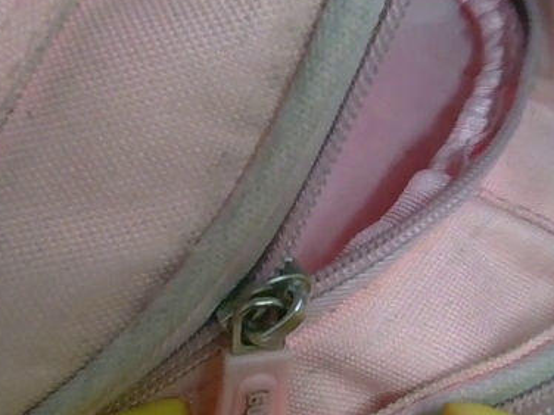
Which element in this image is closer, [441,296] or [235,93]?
[235,93]

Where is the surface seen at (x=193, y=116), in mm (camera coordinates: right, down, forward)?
(-10, -11, 72)

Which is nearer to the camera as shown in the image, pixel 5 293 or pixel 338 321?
pixel 5 293

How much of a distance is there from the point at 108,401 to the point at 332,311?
0.04m

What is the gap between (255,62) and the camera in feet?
0.24

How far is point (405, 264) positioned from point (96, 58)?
61 mm

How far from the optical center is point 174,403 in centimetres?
8.7

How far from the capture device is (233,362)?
8.1 cm

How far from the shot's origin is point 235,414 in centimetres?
8.3

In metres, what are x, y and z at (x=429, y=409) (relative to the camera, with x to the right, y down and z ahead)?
(0.024, 0.032, 0.090)

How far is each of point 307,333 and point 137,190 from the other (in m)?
0.04

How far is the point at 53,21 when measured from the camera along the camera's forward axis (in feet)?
0.25

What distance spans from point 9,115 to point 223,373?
0.04m

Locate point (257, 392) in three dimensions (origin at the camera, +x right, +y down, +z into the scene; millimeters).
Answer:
(-3, 27, 84)

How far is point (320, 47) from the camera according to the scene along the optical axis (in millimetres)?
73

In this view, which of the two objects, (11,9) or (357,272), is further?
(357,272)

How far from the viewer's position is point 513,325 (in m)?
0.10

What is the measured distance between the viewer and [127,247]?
0.07m

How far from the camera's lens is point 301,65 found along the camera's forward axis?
0.07 m

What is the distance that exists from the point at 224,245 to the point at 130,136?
1.8cm

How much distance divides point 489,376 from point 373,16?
59 mm
